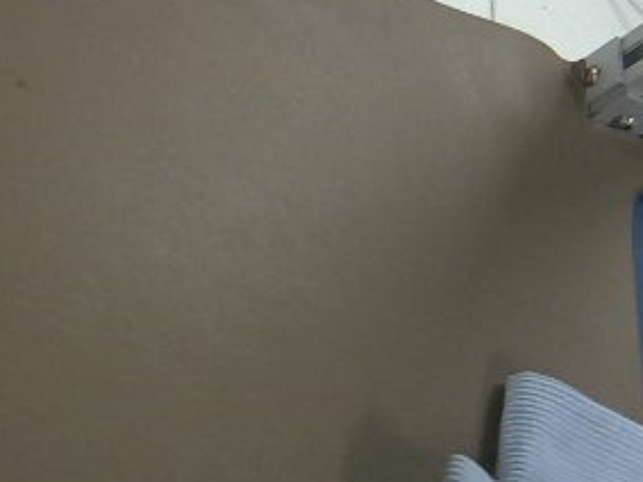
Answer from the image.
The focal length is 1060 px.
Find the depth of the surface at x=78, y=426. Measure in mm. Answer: 309 mm.
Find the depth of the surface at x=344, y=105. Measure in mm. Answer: 418 mm.
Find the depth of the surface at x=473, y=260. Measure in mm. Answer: 423 mm.
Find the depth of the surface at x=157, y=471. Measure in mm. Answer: 317 mm.
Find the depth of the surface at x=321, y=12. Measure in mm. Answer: 431 mm.
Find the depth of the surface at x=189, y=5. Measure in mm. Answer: 395 mm.
